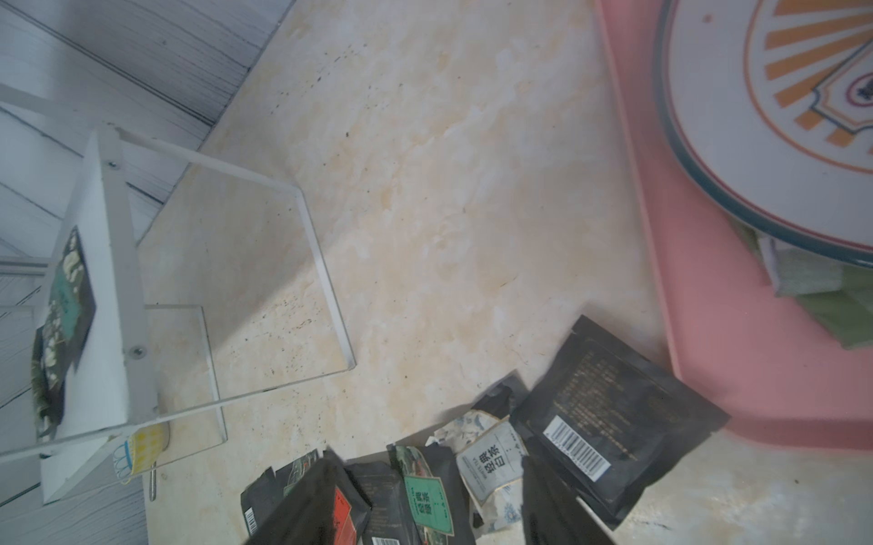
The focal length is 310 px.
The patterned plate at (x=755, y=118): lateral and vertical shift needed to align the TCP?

14.2 centimeters right, 9.1 centimeters up

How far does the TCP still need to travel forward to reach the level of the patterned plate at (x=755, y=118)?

9.1 centimeters

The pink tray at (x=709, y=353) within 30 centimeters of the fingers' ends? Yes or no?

yes

